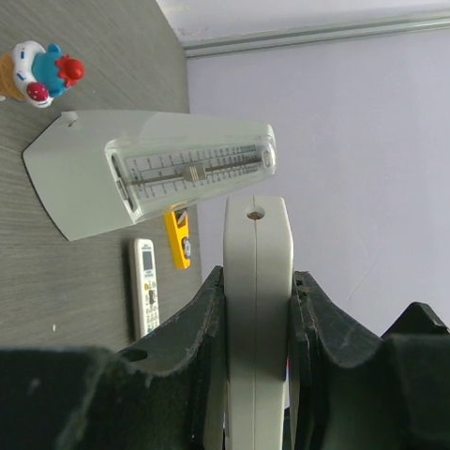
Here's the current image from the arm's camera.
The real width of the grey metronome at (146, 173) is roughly 0.098 meters.
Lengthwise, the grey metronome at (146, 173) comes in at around 0.196 meters.
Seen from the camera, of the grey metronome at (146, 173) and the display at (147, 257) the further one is the display.
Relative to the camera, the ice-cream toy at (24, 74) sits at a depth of 0.257 meters.
